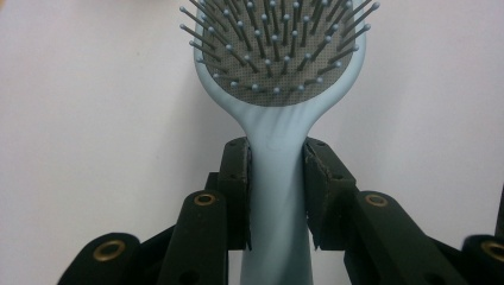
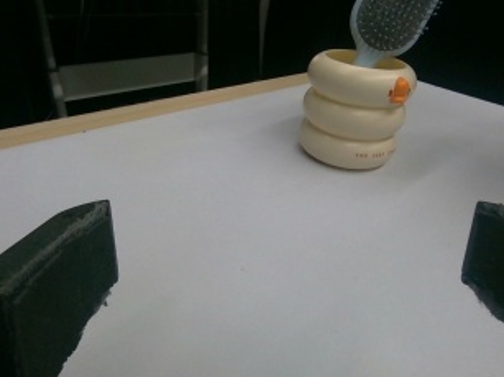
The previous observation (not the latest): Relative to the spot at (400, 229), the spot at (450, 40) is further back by 14.0 cm.
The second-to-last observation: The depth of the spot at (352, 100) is 20.3 cm.
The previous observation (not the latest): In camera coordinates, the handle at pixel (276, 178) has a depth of 9.4 cm.
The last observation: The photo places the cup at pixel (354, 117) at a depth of 32.4 cm.
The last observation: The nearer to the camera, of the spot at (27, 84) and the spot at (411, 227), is the spot at (411, 227).
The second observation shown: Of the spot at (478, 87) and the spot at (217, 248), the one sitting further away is the spot at (478, 87).
